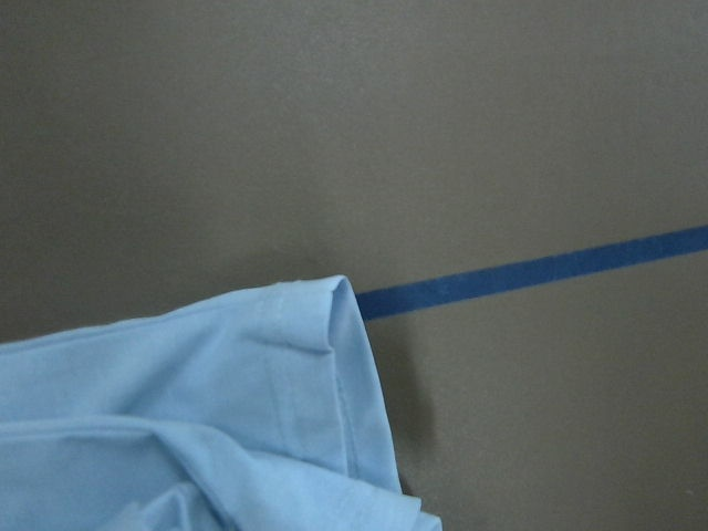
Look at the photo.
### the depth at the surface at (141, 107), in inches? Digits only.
6.2

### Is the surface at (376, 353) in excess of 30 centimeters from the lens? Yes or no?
no

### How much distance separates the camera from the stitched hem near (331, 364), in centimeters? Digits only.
16.2

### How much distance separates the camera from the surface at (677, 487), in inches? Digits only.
8.1

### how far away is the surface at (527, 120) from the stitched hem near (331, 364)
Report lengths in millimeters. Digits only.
114

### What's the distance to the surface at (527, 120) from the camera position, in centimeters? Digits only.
19.0

